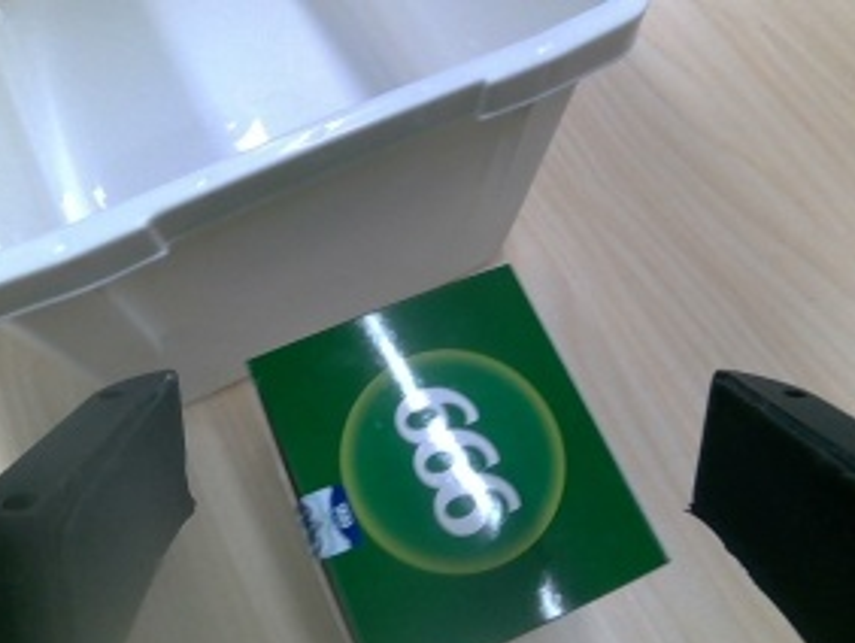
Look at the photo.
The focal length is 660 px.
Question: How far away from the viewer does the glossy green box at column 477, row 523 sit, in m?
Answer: The estimated depth of the glossy green box at column 477, row 523 from the camera is 0.154 meters.

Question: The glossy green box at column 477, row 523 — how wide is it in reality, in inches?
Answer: The width of the glossy green box at column 477, row 523 is 2.9 inches.

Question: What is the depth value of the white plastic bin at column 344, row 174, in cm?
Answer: The depth of the white plastic bin at column 344, row 174 is 14.7 centimeters.

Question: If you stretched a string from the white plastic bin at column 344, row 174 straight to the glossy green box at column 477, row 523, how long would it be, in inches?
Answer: As the crow flies, the white plastic bin at column 344, row 174 to the glossy green box at column 477, row 523 is 3.4 inches.

